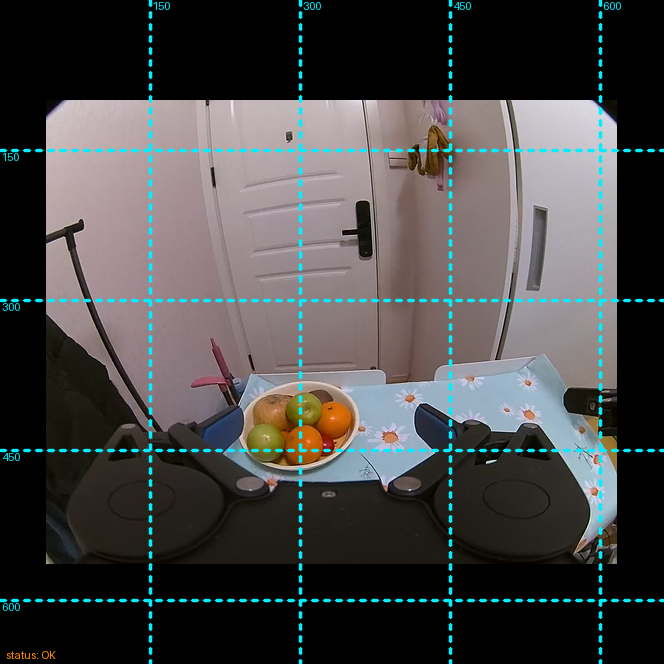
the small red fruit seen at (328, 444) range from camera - 39 cm.
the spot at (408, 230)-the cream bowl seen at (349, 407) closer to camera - The cream bowl seen at (349, 407).
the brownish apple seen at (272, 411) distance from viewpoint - 40 cm.
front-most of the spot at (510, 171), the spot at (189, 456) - The spot at (189, 456).
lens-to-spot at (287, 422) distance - 41 cm.
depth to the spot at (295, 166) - 104 cm.
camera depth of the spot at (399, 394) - 51 cm.
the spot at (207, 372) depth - 118 cm.
